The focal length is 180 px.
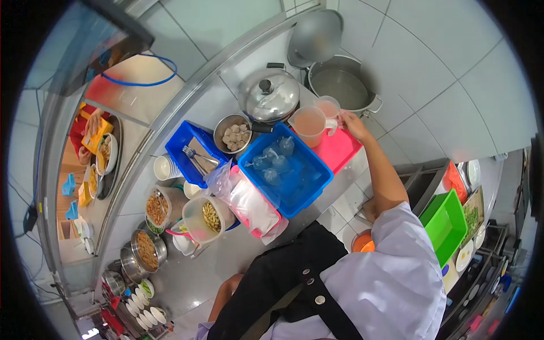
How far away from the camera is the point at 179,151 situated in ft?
2.049

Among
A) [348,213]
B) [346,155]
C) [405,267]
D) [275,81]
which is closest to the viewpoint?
[405,267]

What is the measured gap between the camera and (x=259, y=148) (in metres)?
0.699

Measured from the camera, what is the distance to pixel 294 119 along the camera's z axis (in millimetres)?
578

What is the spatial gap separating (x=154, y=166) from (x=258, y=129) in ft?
1.449

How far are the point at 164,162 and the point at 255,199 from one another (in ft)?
1.322

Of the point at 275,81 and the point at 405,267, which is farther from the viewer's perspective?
the point at 275,81

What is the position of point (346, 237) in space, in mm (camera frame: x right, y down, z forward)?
(647, 563, 1446)

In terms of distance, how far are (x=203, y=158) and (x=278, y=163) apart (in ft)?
0.989

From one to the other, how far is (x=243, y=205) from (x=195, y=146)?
31.8 centimetres

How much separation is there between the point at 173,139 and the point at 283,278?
591mm

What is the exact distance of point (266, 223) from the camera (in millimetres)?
640

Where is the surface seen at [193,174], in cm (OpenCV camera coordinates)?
(-31.2, -0.8, 60.9)

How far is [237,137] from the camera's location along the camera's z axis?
2.433ft

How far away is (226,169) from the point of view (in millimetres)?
618

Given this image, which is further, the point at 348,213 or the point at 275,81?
the point at 348,213

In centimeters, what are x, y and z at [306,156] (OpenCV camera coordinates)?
(12.6, -8.3, 70.5)

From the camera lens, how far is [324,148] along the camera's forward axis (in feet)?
2.354

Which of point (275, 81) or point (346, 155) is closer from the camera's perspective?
point (275, 81)

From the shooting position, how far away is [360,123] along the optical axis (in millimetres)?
531

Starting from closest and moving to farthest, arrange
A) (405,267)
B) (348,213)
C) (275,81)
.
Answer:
1. (405,267)
2. (275,81)
3. (348,213)

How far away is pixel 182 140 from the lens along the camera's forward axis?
61.5 centimetres

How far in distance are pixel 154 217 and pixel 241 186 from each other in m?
0.432
